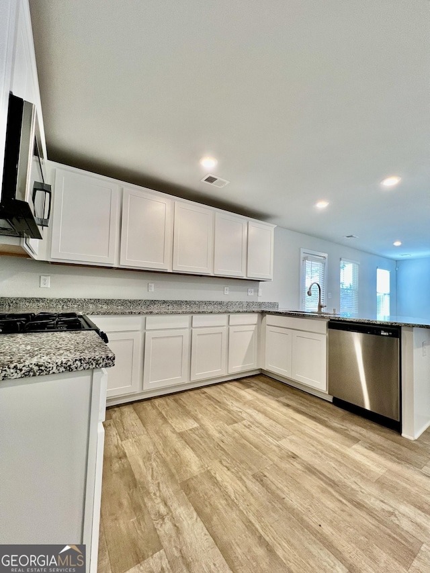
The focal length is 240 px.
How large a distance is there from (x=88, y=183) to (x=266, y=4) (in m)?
1.94

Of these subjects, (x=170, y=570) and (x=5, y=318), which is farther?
(x=5, y=318)

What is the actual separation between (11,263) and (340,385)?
3441 millimetres

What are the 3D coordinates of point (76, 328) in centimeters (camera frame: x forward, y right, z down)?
(127, -73, 22)

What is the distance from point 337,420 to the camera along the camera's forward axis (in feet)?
7.33

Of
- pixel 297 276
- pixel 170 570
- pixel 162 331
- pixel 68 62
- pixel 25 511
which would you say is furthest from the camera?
pixel 297 276

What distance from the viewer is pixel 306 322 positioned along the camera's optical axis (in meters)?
2.84

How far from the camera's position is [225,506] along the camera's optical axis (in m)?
1.28

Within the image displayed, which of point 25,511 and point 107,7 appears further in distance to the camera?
point 107,7

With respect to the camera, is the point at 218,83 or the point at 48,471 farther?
the point at 218,83

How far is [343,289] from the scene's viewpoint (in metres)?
5.48

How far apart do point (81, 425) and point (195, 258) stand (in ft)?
7.86

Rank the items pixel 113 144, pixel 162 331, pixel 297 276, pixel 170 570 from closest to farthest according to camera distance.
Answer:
pixel 170 570, pixel 113 144, pixel 162 331, pixel 297 276

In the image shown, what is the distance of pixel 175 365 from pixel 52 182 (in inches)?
84.8

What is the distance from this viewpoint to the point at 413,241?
498 centimetres

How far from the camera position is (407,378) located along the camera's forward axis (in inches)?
79.5

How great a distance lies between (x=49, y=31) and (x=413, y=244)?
6468 mm

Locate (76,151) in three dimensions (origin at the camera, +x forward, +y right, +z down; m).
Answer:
(2.28, -1.31, -1.28)

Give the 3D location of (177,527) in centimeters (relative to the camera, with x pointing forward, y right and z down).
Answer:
(116, -18, 116)

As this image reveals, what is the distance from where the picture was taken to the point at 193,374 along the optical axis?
2816mm

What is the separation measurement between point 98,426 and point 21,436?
209 millimetres

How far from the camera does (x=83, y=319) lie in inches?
67.9

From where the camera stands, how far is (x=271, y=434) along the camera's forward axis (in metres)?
1.97
